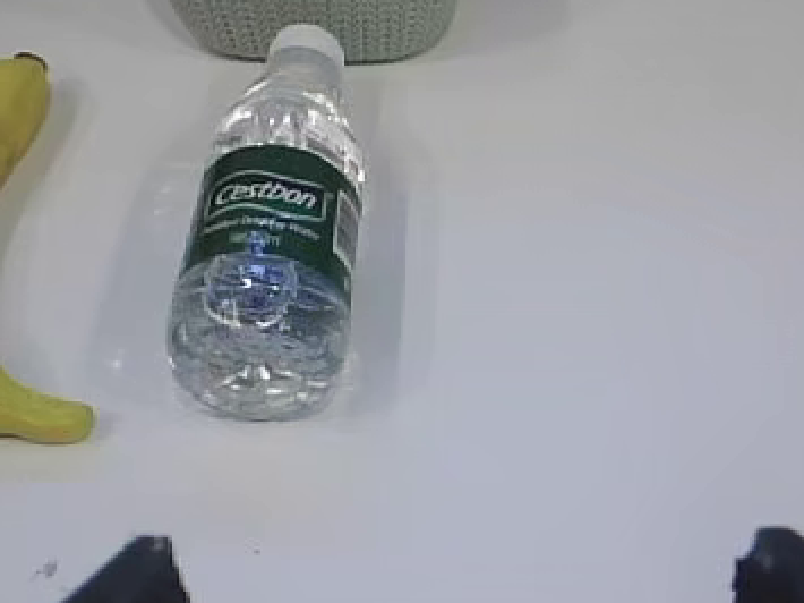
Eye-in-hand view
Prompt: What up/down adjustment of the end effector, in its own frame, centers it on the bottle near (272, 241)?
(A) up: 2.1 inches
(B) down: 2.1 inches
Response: (B)

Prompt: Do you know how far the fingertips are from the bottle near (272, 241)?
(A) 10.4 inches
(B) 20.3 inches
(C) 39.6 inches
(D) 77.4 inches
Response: (A)

